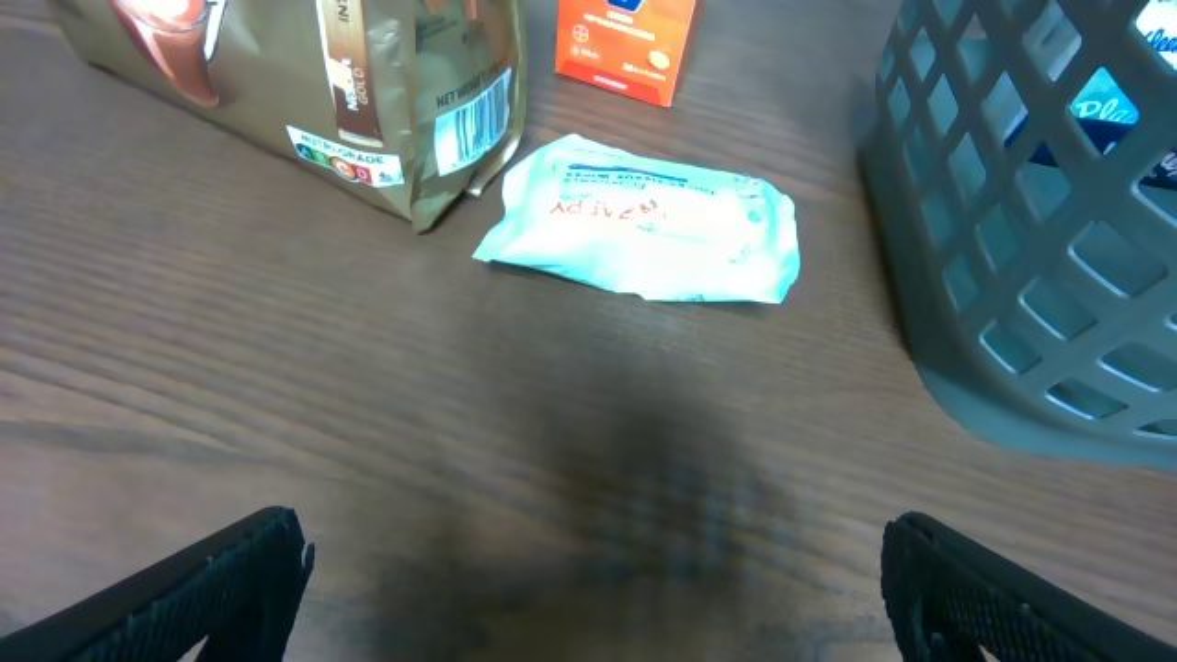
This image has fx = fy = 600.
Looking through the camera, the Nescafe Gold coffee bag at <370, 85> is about 7.8 inches away.
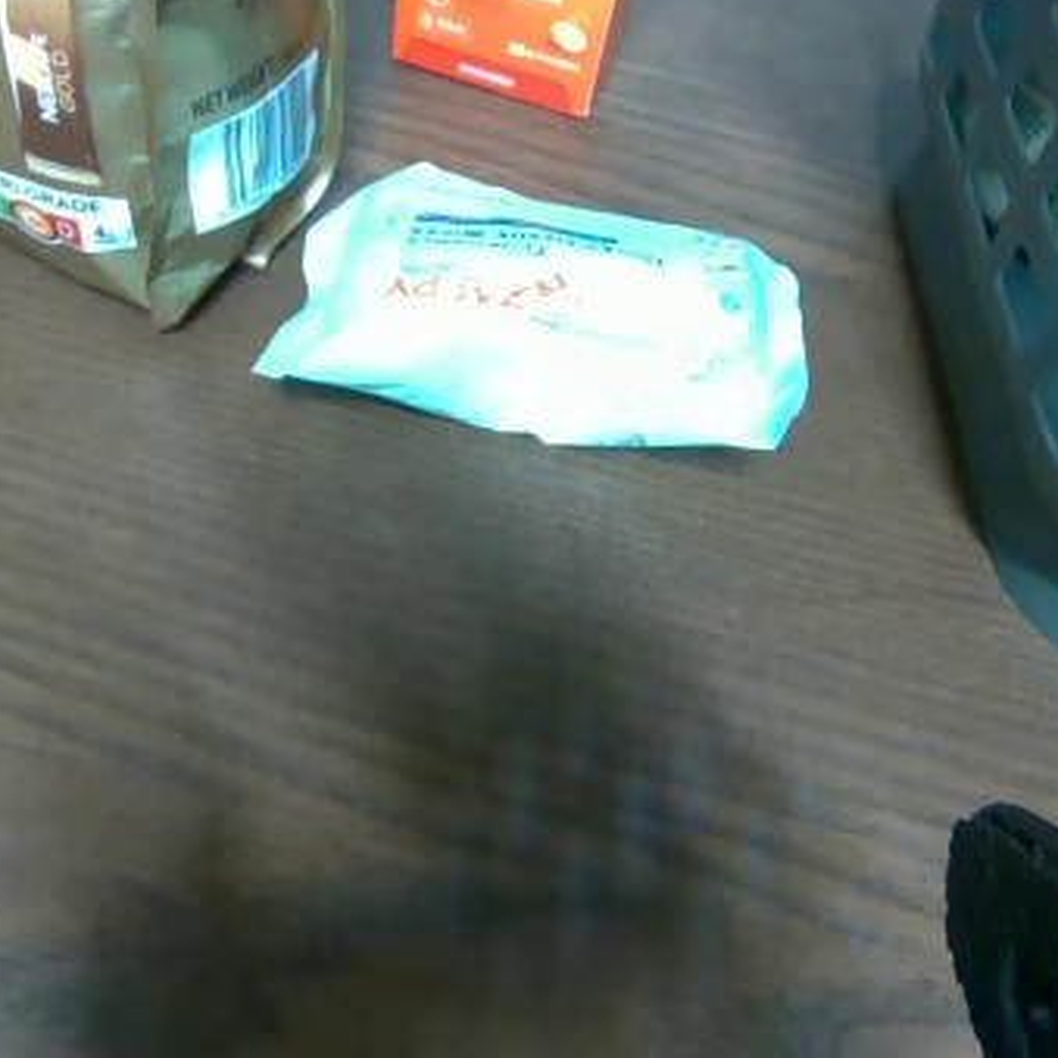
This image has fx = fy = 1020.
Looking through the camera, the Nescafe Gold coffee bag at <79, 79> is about 7.8 inches away.
